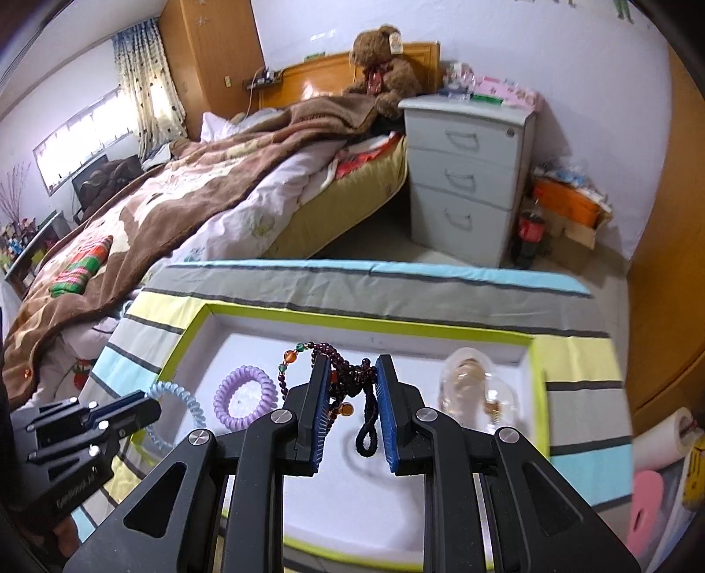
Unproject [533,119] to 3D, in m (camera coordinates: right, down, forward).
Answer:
(0.670, -0.645, 0.661)

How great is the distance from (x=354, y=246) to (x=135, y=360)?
915 millimetres

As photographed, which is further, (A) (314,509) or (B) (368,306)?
(B) (368,306)

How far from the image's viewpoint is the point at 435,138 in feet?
2.34

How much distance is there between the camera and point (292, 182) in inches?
24.45

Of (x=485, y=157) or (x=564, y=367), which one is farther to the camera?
(x=485, y=157)

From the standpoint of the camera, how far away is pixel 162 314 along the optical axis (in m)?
0.28

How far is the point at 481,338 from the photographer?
17.0 centimetres

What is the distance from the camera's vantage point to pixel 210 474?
2.19 inches

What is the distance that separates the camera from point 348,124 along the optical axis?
0.82 m

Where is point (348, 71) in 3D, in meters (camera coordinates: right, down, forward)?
(-0.012, -1.204, 1.086)

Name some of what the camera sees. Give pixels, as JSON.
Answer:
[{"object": "clear peach-tinted hair clip", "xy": [466, 383]}, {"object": "lilac spiral hair tie", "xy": [243, 399]}]

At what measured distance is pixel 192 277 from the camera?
315 mm

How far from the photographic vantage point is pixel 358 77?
1081 mm

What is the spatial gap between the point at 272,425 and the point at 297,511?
112mm

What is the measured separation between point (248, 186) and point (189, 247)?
25.5 cm

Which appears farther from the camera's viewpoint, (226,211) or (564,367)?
(226,211)

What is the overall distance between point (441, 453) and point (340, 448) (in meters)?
0.12
